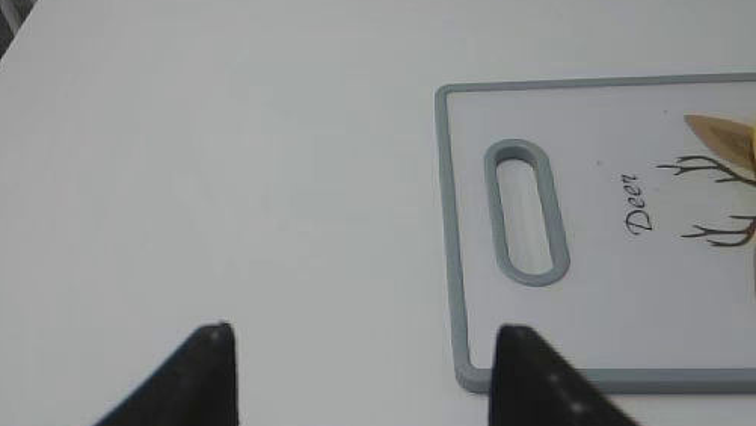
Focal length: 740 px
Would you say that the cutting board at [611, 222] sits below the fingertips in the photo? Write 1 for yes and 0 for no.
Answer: 0.
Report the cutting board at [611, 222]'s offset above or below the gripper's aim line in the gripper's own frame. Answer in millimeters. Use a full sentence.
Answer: In the tool frame, the vertical correction needed to align with the cutting board at [611, 222] is 101 mm down.
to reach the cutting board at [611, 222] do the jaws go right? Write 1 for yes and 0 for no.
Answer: 1
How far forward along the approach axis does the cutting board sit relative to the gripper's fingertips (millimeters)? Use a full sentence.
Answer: Along the tool axis, the cutting board sits beyond the tool tip by 298 mm.
